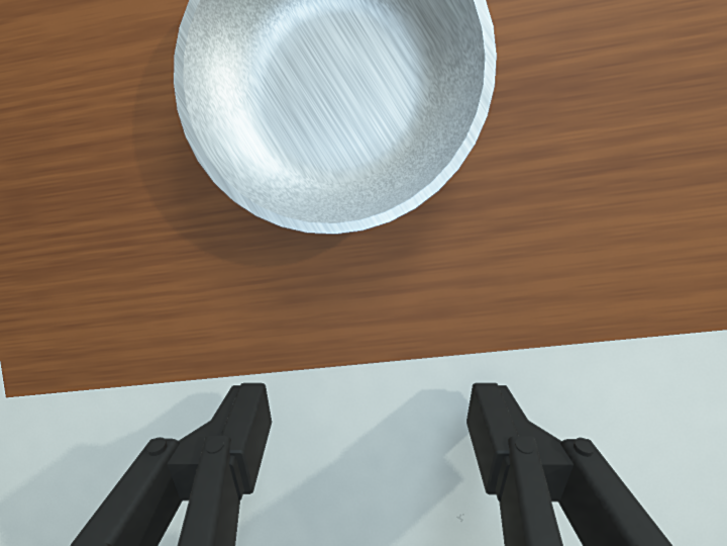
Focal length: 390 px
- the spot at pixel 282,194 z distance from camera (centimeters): 12.3
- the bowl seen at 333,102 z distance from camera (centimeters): 12.8
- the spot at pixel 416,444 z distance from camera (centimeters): 13.5
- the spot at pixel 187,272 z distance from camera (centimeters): 13.9
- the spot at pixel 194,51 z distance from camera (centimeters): 11.8
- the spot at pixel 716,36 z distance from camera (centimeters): 12.0
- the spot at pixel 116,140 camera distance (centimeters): 14.0
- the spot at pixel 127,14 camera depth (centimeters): 13.7
